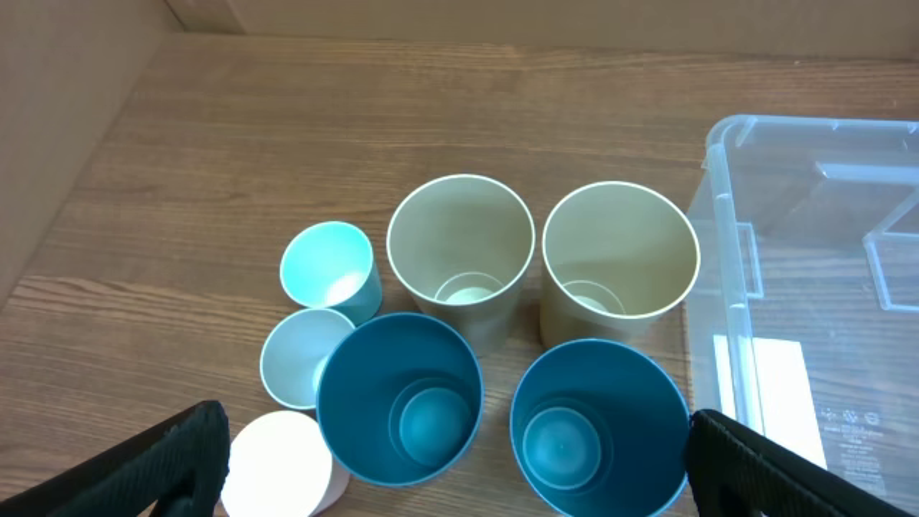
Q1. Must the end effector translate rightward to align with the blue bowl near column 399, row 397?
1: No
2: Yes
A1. 1

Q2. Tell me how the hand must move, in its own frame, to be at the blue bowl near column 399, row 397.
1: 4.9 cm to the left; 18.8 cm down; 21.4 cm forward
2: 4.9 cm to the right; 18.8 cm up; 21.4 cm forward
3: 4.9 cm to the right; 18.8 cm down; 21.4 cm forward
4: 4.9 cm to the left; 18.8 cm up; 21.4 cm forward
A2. 1

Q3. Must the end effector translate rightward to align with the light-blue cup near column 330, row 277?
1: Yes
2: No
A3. 2

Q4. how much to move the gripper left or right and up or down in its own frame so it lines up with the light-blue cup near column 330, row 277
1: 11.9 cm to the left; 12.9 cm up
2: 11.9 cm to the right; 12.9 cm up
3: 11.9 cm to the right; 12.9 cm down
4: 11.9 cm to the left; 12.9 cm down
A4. 4

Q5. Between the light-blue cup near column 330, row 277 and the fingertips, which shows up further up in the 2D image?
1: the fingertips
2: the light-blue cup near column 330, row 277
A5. 2

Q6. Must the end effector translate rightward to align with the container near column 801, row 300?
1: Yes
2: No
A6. 1

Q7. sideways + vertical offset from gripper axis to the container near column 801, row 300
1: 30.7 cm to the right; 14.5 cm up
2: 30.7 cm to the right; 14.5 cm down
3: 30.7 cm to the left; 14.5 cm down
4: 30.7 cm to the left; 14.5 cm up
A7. 2

